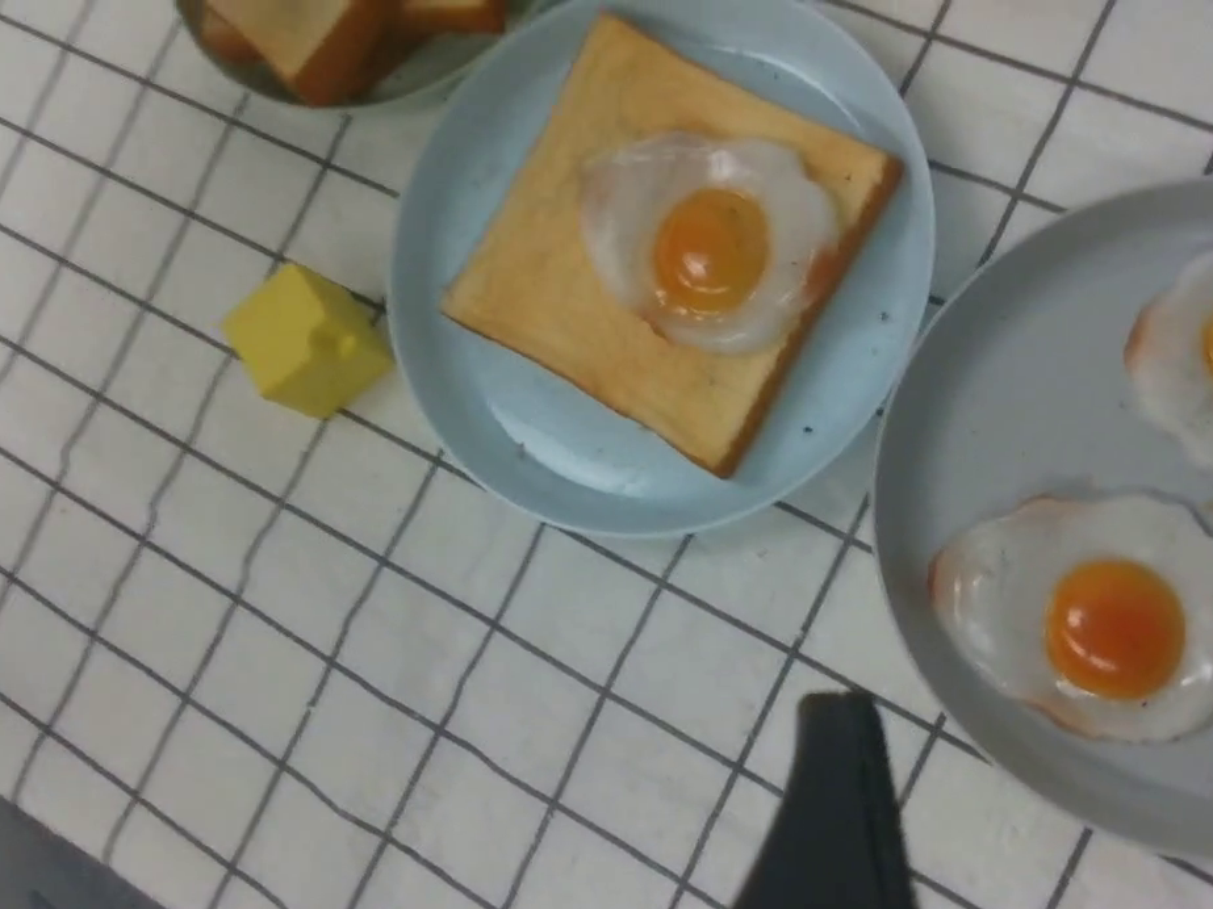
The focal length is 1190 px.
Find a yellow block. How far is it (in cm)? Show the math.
Position in the image: (308, 339)
Edges: (258, 287), (358, 397)
Size in pixels = sqrt((358 - 258)^2 + (397 - 287)^2) = 149 px
True size: about 5.0 cm
Depth = focal length * true size / size in pixels = 1190 * 5.0 / 149 = 39.9 cm
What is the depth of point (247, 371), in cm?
45.4
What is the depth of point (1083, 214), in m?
0.347
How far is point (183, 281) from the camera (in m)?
0.471
